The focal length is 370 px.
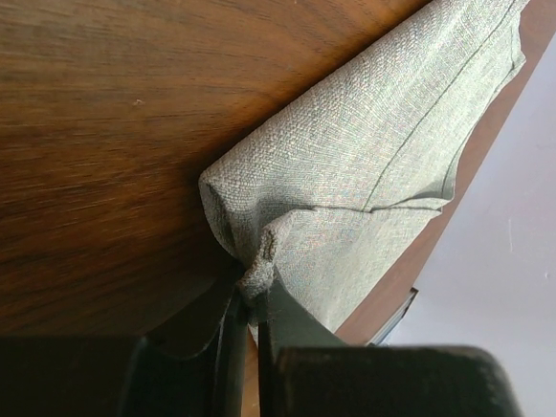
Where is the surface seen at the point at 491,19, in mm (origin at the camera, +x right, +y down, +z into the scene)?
(119, -106, 206)

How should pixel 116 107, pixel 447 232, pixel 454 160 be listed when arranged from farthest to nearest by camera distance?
pixel 447 232, pixel 454 160, pixel 116 107

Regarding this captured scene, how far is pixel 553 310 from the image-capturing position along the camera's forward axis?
632 millimetres

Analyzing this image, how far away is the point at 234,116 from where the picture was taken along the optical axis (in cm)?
10.7

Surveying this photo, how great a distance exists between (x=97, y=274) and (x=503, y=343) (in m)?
0.792

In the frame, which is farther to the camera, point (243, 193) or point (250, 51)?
point (243, 193)

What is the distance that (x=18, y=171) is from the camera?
0.069 meters

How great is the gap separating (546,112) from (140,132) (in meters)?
0.690

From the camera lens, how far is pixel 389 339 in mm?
843

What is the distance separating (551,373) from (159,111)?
81.9cm

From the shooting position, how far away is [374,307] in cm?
49.7

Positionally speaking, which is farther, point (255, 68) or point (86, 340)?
point (255, 68)

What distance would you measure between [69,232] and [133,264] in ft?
0.080

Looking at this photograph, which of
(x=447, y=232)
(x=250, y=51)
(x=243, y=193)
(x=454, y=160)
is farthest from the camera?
(x=447, y=232)

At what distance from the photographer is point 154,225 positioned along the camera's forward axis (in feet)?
0.340

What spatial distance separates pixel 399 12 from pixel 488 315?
70.9 centimetres

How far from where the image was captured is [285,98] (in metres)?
0.121

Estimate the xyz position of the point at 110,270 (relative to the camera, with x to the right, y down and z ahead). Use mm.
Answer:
(-45, 17, 100)

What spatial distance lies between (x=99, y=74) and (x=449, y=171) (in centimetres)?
35.6

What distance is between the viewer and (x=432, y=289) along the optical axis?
0.762m

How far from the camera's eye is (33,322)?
89 mm

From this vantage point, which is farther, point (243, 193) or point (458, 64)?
point (458, 64)

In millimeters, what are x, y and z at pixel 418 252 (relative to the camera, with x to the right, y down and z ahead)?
(208, 64, 554)
